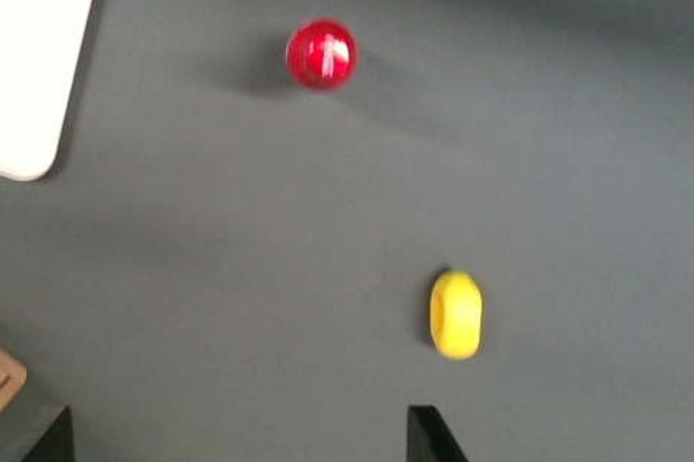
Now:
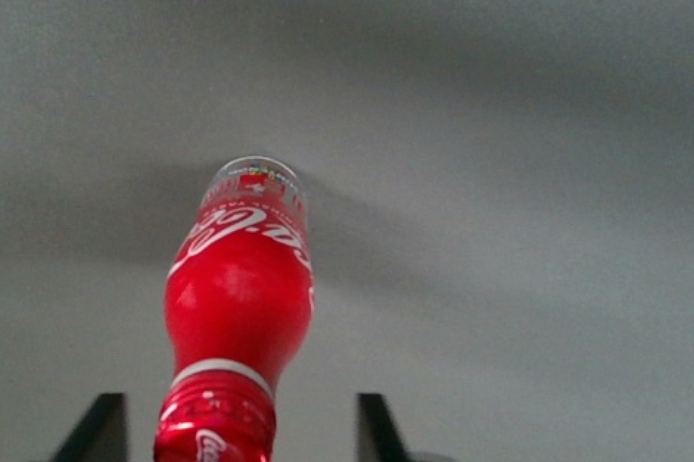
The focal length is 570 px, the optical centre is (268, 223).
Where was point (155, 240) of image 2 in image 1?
[252, 77]
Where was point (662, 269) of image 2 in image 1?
[544, 106]
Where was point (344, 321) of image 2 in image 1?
[359, 134]
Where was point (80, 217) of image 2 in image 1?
[210, 61]
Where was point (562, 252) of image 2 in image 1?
[486, 92]
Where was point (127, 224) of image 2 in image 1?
[237, 67]
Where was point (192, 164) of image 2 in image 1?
[277, 31]
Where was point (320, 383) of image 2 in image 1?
[344, 176]
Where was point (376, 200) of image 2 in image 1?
[380, 56]
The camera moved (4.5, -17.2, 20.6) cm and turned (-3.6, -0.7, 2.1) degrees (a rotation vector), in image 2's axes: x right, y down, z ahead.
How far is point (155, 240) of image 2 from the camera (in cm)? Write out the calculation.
Match in image 1: (252, 77)
Lens distortion: small
With the camera's turn undone = (252, 77) rotated by (3.6, 0.7, -2.1) degrees = (253, 39)
Parallax in y = 39 - 240 = -201 px
Pixels from centre = 39 - 223 = -184 px
Depth = (focal length * move down - pixels from centre * move ahead) / parallax = (570 * (-17.2) - (-184) * 20.6) / (-201) = (-9804 - (-3790.4)) / (-201) = -6013.6 / (-201) = 29.9 cm
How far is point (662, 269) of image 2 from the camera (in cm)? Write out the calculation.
Match in image 1: (544, 106)
Lens distortion: small
With the camera's turn undone = (544, 106) rotated by (3.6, 0.7, -2.1) degrees = (552, 57)
Parallax in y = 57 - 269 = -212 px
Pixels from centre = 57 - 223 = -166 px
Depth = (focal length * move down - pixels from centre * move ahead) / parallax = (570 * (-17.2) - (-166) * 20.6) / (-212) = (-9804 - (-3419.6)) / (-212) = -6384.4 / (-212) = 30.1 cm
